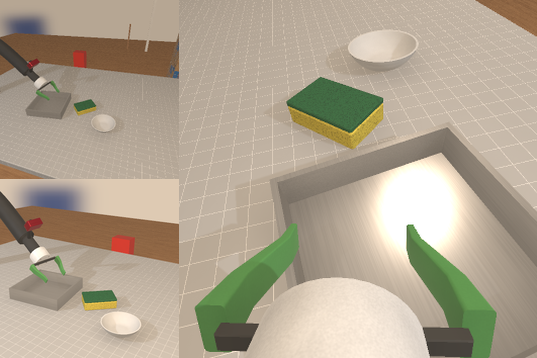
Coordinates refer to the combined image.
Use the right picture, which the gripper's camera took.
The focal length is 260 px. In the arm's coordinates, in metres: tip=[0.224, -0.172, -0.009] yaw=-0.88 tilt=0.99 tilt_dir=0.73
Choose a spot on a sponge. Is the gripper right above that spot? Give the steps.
Sponge: pixel (337, 111)
Where the gripper would land if it went straight down: (356, 258)
Error right in the picture ≈ -0.022 m
Error up in the picture ≈ 0.149 m
Picture right, in the arm's axes = (cos(yaw), sin(yaw)) = (cos(-0.88), sin(-0.88)) = (0.637, -0.771)
Picture up, in the arm's axes = (-sin(yaw), cos(yaw)) = (0.771, 0.637)
Move = error right × picture right + error up × picture up = -0.022 × (0.637, -0.771) + 0.149 × (0.771, 0.637) = (0.101, 0.112) m
Goal = tip + move = (0.224, -0.172) + (0.101, 0.112) = (0.325, -0.060) m
Length of the move = √(0.101² + 0.112²) = 0.151 m
Lined up (within 0.02 m)? 0.151 ≥ 0.02, so no
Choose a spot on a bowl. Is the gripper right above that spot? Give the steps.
Bowl: pixel (382, 49)
Where the gripper would land if it went straight down: (356, 258)
Error right in the picture ≈ 0.035 m
Error up in the picture ≈ 0.334 m
Picture right, in the arm's axes = (cos(yaw), sin(yaw)) = (cos(-0.88), sin(-0.88)) = (0.637, -0.771)
Picture up, in the arm's axes = (-sin(yaw), cos(yaw)) = (0.771, 0.637)
Move = error right × picture right + error up × picture up = 0.035 × (0.637, -0.771) + 0.334 × (0.771, 0.637) = (0.280, 0.186) m
Goal = tip + move = (0.224, -0.172) + (0.280, 0.186) = (0.504, 0.014) m
Length of the move = √(0.280² + 0.186²) = 0.336 m
Lined up (within 0.02 m)? 0.336 ≥ 0.02, so no
